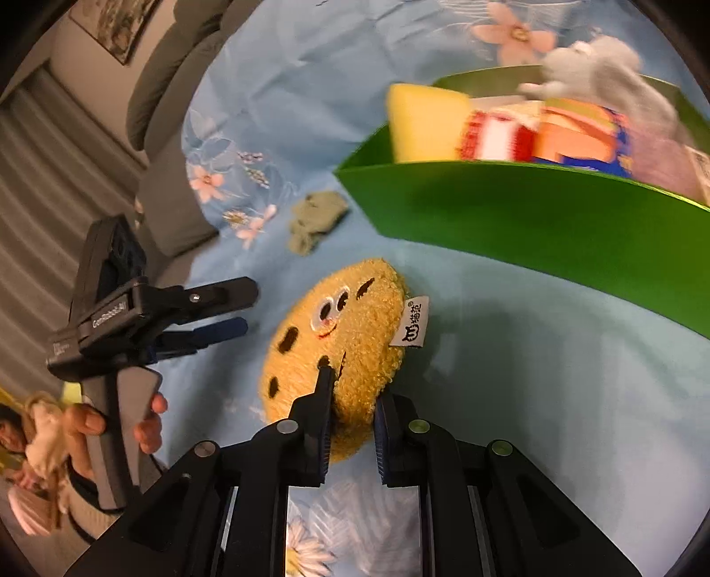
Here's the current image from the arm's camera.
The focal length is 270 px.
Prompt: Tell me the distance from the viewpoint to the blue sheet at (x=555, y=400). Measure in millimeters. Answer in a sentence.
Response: The camera sees the blue sheet at (x=555, y=400) at a depth of 91 millimeters.

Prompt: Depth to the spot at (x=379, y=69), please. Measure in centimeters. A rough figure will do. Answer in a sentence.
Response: From the viewpoint of this photo, the spot at (x=379, y=69) is 23 centimeters away.

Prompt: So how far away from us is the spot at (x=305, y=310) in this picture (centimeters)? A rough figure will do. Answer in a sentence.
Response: The z-distance from the camera to the spot at (x=305, y=310) is 18 centimeters.

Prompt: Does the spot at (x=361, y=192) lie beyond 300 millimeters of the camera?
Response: Nope.

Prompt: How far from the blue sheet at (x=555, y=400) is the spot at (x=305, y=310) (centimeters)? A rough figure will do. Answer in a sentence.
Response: The distance from the spot at (x=305, y=310) to the blue sheet at (x=555, y=400) is 15 centimeters.

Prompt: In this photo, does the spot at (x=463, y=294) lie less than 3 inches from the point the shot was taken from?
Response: Nope.

